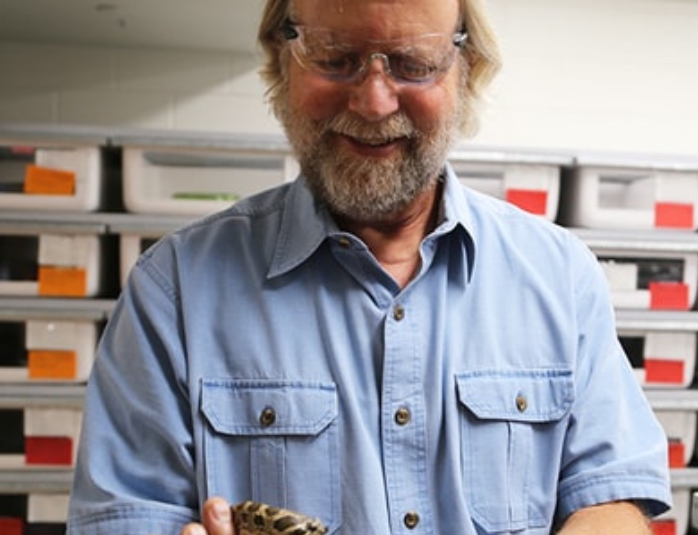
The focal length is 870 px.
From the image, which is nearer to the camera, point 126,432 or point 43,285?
point 126,432

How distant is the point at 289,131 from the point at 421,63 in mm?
242

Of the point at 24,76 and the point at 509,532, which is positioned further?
the point at 24,76

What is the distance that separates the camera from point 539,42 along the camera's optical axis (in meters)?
4.13

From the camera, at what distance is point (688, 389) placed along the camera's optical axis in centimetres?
336

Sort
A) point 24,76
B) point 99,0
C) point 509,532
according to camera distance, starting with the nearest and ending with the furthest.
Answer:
point 509,532 < point 99,0 < point 24,76

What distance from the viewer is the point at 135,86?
3.88 m

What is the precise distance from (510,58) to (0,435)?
2724mm

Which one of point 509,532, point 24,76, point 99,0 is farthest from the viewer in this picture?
point 24,76

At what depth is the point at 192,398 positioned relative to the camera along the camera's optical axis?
1213 millimetres

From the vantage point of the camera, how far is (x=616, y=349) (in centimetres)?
135

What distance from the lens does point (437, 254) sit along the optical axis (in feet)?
4.30

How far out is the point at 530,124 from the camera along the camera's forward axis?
13.5 feet

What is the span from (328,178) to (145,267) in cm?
29

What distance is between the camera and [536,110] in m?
4.13

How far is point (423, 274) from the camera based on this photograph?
4.21 ft

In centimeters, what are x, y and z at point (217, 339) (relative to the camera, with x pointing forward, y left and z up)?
(125, 19, -10)

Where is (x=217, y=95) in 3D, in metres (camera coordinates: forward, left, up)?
(3.94, 0.58, 0.76)

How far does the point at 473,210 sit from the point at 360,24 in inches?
13.9

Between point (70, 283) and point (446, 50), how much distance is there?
2160 millimetres

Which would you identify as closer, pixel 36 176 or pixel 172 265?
pixel 172 265

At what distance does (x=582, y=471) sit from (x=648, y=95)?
3.30 m

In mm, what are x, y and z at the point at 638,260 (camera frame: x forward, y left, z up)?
(3333, -1129, 29)
